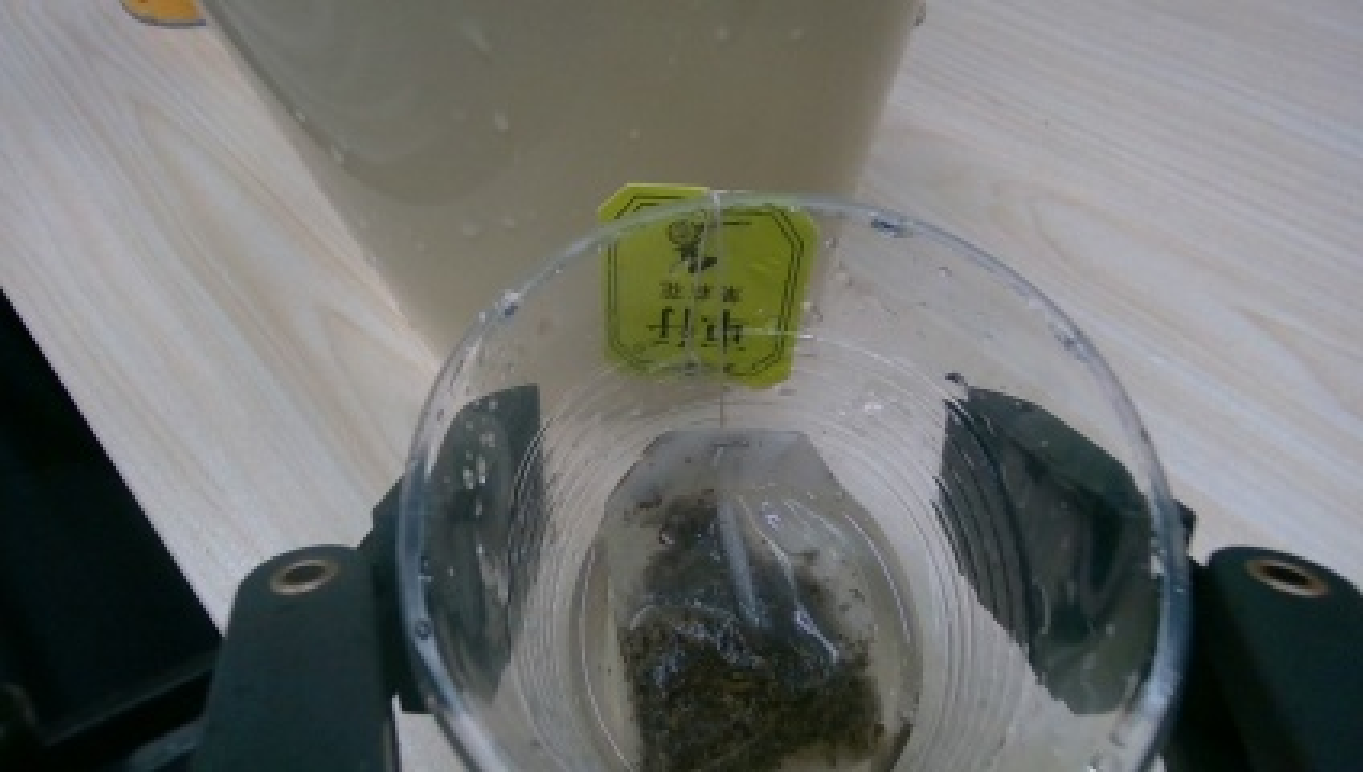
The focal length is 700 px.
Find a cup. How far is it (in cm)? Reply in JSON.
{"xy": [789, 500], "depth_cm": 15.8}
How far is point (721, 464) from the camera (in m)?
0.156
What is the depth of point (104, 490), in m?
0.178
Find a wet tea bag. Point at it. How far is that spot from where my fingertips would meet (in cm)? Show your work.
Where the fingertips would meet: pixel (735, 439), depth ≈ 11.2 cm
Wet tea bag: pixel (724, 513), depth ≈ 15.7 cm
Forward = object depth − fingertip depth = 15.7 − 11.2 = 4.5 cm
Right of the fingertips ≈ 0.1 cm
Down from the fingertips ≈ 2.0 cm
Total distance = √(forward² + right² + down²) = √(4.5² + 0.1² + 2.0²) = 4.9 cm
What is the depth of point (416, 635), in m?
0.064
